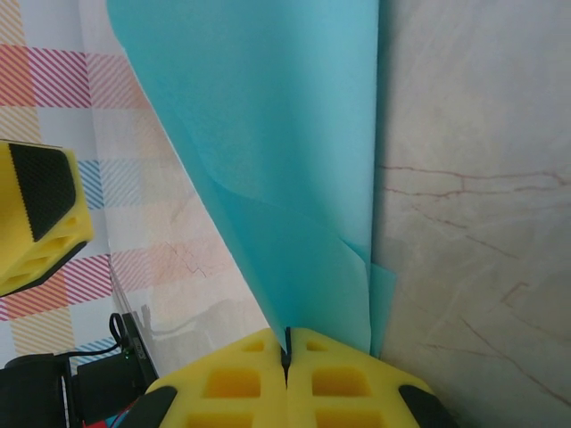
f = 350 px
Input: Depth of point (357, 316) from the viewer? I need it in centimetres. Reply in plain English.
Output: From the viewpoint of this photo, point (357, 316) is 8.0 cm away.
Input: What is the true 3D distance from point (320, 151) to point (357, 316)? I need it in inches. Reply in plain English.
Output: From point (320, 151) to point (357, 316) it is 1.5 in.
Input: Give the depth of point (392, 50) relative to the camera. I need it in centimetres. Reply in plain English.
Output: The z-distance from the camera to point (392, 50) is 6.4 cm.
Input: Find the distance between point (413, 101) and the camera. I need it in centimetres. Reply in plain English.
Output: The range from the camera to point (413, 101) is 6.2 cm.
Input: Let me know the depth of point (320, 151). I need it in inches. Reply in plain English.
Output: Point (320, 151) appears at a camera distance of 3.0 in.
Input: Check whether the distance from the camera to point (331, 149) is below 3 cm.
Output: no
